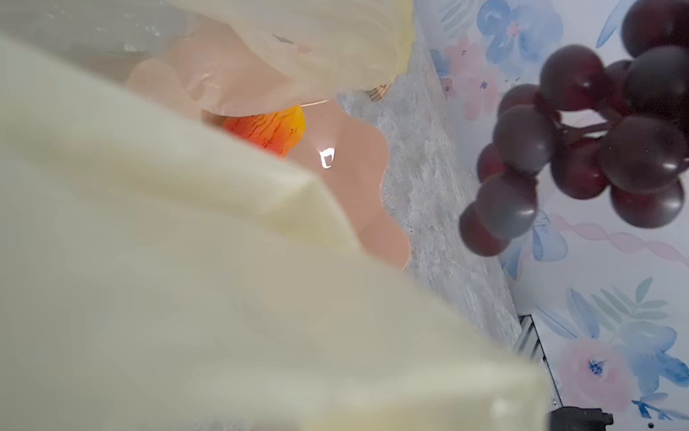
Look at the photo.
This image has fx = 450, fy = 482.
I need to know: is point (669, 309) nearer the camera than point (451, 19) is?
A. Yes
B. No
A
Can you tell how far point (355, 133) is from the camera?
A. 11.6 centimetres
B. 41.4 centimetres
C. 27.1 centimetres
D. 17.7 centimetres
B
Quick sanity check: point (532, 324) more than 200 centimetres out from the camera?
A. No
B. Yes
A
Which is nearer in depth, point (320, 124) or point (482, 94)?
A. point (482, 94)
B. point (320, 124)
B
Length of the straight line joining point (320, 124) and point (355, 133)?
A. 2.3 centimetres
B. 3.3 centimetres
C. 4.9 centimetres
B
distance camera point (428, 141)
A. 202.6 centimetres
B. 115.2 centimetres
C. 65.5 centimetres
C
